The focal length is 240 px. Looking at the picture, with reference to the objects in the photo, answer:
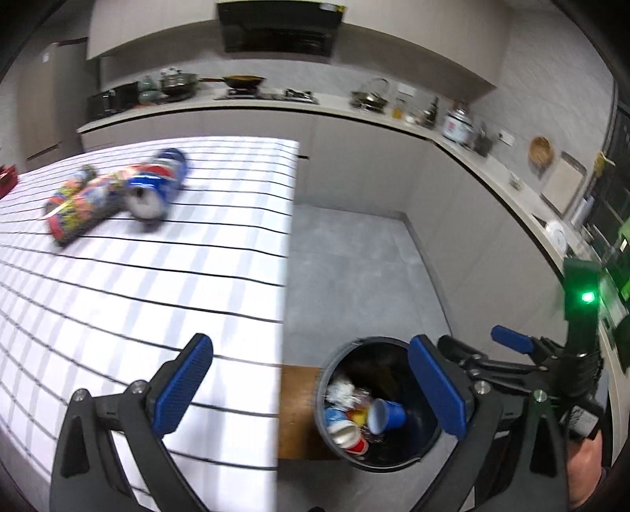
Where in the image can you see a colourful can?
[80, 208]

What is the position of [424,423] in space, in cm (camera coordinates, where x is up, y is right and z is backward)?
(-30.3, 22.8, -35.9)

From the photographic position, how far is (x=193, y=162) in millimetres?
377

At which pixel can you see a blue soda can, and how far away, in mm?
(155, 184), 217 mm

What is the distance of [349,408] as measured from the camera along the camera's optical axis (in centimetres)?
44.9

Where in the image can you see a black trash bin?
(334,378)

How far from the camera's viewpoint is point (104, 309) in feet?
0.532

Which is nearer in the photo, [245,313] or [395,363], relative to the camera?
[245,313]

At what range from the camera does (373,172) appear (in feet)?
5.416

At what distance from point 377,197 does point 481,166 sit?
2.906 ft

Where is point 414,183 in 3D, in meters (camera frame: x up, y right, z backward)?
(0.678, 0.850, -1.698)

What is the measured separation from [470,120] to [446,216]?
940 mm

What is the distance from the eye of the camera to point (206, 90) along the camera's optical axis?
157.0 cm

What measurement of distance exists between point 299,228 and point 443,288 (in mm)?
1069

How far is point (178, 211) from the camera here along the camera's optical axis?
0.271 meters

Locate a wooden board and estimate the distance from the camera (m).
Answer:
(297,410), 0.516 m

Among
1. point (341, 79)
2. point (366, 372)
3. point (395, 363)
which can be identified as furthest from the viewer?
point (341, 79)

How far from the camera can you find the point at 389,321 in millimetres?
1257

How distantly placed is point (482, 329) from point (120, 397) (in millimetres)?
1337

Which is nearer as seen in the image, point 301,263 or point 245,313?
point 245,313

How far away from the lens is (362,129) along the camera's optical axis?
140.7cm
